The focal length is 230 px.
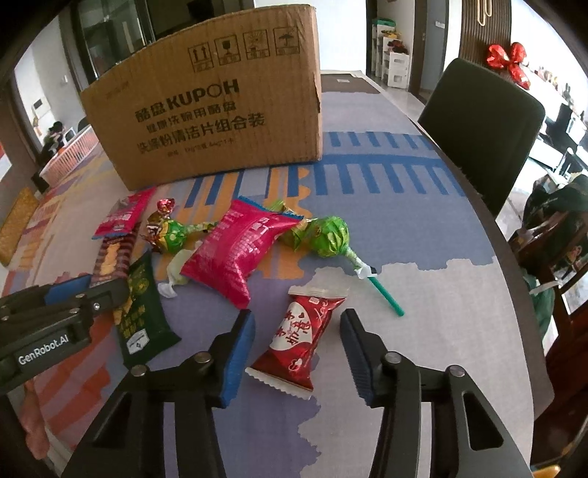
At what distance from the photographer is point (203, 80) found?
0.125 m

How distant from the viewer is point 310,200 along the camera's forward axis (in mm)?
181

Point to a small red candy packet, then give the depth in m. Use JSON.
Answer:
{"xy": [301, 334], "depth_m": 0.105}

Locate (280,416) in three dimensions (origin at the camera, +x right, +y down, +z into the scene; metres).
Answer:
(-0.009, 0.087, 0.098)

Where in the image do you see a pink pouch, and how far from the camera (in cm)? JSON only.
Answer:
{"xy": [242, 250], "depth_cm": 12.3}

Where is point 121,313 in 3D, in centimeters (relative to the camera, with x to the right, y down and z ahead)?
(-13.0, 4.4, 12.6)

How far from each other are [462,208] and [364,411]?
183mm

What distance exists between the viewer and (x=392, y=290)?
0.132 m

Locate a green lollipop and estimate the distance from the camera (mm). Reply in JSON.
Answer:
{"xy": [326, 235], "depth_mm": 132}

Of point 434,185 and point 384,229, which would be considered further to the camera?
point 434,185

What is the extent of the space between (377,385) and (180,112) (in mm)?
224

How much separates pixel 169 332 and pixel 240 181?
148mm

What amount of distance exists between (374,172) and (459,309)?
14.0 cm

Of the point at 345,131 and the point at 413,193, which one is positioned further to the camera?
the point at 345,131

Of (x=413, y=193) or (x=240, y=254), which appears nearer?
(x=240, y=254)

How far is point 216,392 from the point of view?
0.061 m

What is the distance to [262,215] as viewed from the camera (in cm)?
13.8

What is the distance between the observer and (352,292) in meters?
0.135

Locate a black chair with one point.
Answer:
[484,121]

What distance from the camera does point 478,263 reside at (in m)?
0.134

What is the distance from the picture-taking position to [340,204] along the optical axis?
0.576 ft
